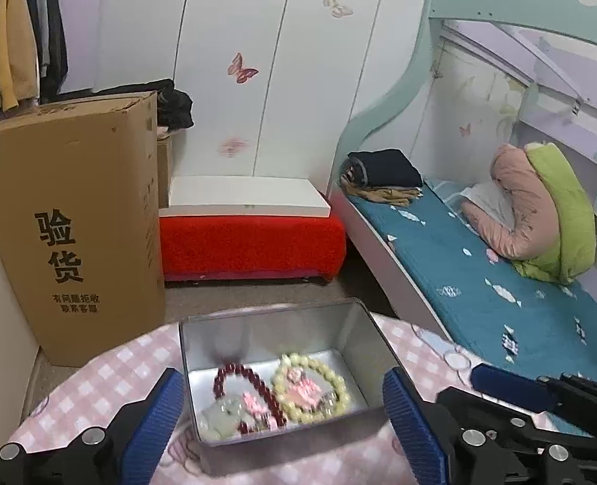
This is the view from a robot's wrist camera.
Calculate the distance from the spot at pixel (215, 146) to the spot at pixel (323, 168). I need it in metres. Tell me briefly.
Looks like 0.53 m.
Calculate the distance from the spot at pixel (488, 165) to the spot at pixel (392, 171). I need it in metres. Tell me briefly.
Looks like 0.90 m.
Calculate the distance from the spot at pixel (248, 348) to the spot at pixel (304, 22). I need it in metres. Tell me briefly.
Looks like 1.38 m.
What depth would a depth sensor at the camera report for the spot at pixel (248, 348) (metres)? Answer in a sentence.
I'd say 0.25 m.
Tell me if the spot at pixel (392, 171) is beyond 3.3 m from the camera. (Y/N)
N
